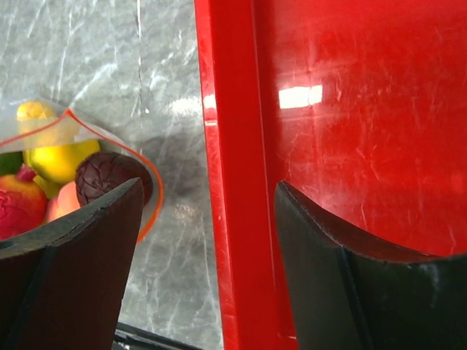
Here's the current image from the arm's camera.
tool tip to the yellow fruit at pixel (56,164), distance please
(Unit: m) 0.244 m.
